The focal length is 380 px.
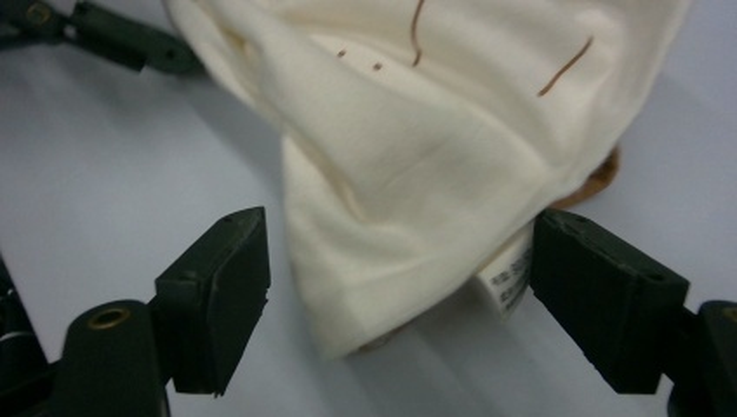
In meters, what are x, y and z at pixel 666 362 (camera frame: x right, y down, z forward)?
(0.051, 0.027, 0.064)

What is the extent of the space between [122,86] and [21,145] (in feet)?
0.156

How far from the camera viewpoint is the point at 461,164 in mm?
103

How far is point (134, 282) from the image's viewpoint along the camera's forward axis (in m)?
0.134

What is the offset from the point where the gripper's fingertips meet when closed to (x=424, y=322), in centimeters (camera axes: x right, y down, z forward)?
(0.9, 3.0, 0.9)

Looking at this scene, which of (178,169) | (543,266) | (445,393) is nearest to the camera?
(543,266)

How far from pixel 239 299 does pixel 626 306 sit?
72 mm

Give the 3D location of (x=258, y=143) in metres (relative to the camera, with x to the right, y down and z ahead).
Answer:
(-0.044, -0.026, 0.150)

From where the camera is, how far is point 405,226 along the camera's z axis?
0.102m

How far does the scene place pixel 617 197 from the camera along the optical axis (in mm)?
131

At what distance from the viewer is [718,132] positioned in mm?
136

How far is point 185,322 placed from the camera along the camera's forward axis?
0.208ft

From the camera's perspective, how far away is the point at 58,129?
0.161m

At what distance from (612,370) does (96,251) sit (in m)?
0.163

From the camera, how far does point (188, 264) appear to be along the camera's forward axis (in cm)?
6.8

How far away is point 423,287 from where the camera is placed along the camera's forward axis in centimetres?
9.2

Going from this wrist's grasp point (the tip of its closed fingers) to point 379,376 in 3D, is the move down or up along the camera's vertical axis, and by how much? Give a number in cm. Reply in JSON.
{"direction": "down", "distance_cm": 4.6}

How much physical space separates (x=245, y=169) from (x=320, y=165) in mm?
50

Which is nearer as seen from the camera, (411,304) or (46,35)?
(411,304)

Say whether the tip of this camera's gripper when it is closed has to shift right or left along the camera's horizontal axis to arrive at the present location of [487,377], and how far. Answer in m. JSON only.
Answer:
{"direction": "right", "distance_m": 0.027}

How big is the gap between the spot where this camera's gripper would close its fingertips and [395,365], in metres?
0.043

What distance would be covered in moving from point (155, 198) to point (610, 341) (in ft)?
0.494

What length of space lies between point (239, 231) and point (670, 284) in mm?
81

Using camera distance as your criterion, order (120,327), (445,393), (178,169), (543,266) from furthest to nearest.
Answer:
(178,169) → (445,393) → (543,266) → (120,327)

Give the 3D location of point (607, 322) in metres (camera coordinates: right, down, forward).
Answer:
(0.044, 0.021, 0.069)

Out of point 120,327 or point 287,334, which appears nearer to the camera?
point 120,327

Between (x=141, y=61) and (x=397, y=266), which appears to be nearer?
(x=397, y=266)
